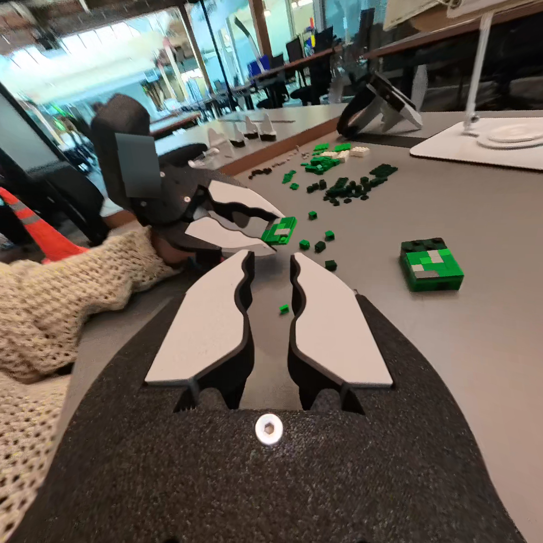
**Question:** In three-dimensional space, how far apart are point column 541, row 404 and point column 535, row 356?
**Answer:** 30 millimetres.

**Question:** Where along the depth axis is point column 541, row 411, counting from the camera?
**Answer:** 119 millimetres.

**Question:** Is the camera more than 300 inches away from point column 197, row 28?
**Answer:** No.

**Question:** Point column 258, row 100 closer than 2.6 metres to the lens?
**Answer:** No.

